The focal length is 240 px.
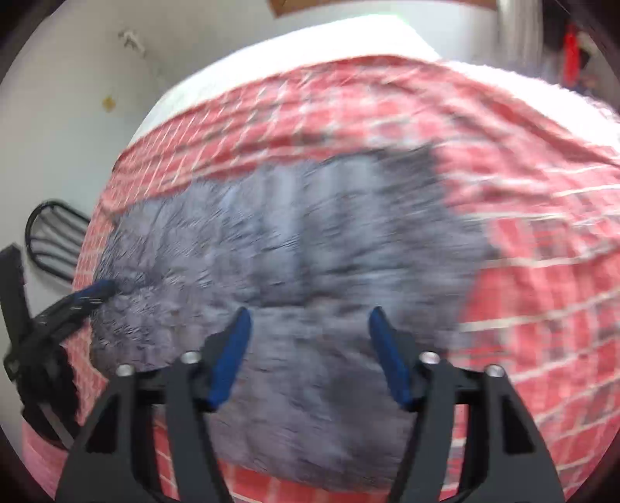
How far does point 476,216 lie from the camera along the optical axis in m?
0.175

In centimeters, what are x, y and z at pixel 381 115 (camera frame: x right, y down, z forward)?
(8.9, -17.6, 25.4)

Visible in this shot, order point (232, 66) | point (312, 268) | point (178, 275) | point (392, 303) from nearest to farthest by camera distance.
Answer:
point (392, 303) < point (312, 268) < point (178, 275) < point (232, 66)

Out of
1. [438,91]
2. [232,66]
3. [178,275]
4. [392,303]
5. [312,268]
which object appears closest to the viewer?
[392,303]

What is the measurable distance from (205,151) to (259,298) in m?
0.300

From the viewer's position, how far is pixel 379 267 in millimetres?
165

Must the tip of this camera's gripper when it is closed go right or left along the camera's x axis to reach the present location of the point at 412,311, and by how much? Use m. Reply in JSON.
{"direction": "right", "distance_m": 0.069}

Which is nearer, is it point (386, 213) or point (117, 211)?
point (386, 213)

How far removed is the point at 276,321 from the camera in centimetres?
16.7

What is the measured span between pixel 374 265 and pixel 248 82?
0.489 metres

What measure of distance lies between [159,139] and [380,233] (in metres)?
0.597

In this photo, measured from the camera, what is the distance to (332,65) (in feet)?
1.092

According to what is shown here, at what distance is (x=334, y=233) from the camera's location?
19.2 cm

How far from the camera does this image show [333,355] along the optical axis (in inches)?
5.92

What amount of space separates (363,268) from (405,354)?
9.4 centimetres

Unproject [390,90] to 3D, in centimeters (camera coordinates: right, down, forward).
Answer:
(11.5, -23.5, 26.9)

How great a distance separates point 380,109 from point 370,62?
0.159 m

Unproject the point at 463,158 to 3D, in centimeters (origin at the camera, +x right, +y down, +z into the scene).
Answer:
(16.2, -10.1, 19.9)

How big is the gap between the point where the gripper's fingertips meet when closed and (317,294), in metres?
0.040

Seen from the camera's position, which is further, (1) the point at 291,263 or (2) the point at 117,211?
(2) the point at 117,211

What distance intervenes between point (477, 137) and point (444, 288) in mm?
197

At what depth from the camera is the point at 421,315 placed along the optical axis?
14.8 cm

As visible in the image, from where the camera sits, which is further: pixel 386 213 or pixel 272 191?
pixel 272 191

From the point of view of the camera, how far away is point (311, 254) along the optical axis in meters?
0.184

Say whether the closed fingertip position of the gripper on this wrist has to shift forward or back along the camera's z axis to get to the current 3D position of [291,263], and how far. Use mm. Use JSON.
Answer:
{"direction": "forward", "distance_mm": 52}

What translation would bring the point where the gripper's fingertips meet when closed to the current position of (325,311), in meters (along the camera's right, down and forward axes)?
(0.009, 0.004, 0.033)

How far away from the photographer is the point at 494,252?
0.160 meters
